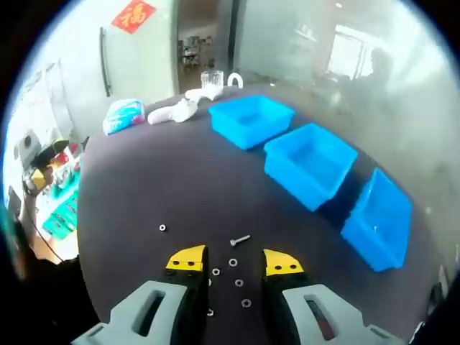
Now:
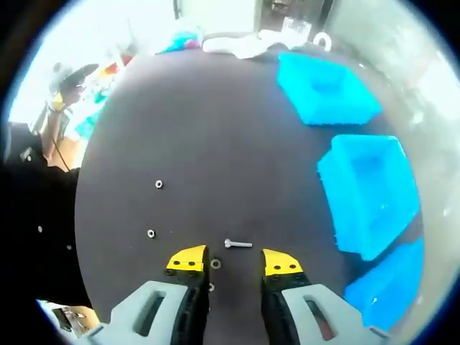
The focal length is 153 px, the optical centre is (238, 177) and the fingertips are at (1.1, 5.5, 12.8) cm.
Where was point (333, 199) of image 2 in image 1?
[287, 183]
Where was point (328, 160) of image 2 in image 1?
[269, 162]
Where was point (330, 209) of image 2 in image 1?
[289, 191]
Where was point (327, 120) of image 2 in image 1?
[258, 140]
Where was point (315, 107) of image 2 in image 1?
[246, 136]
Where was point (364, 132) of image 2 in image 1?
[287, 132]
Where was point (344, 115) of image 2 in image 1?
[269, 130]
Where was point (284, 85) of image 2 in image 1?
[219, 130]
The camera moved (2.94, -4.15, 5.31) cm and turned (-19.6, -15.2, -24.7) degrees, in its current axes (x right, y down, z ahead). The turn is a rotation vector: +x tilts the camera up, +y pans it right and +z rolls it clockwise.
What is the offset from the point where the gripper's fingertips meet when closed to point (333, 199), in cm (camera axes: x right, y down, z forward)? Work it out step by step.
In image 1: (287, 183)
Lens distortion: noticeable, but triangulation still works here
Without the rotation = (287, 183) rotated by (19.6, 15.2, 24.7) degrees = (342, 161)
Disparity in y = 161 − 199 = -38 px
Pixels from centre = 161 − 177 = -16 px
Depth = (focal length × move down − pixels from centre × move ahead) ÷ disparity = (153 × (-4.15) − (-16) × 5.31) ÷ (-38) = (-634.95 − (-84.96)) ÷ (-38) = -549.99 ÷ (-38) = 14.5 cm
Right of the camera ≈ 10.6 cm
Down from the camera ≈ 2.5 cm
From the fingertips = (right, down, depth) − fingertips = (10.6, 2.5, 14.5) − (1.1, 5.5, 12.8) = (9.5, -3.0, 1.7) cm
If I closed now, would that point be between the fingertips? no
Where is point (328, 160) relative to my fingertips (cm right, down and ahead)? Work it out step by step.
In image 1: (269, 162)
Lens distortion: too large to triangulate
Depth by eye ≈ 14.1 cm
Right of the camera ≈ 9.5 cm
Down from the camera ≈ -1.8 cm
From the fingertips = (right, down, depth) − fingertips = (9.5, -1.8, 14.1) − (1.1, 5.5, 12.8) = (8.4, -7.3, 1.3) cm
If I closed now, would that point be between the fingertips? no
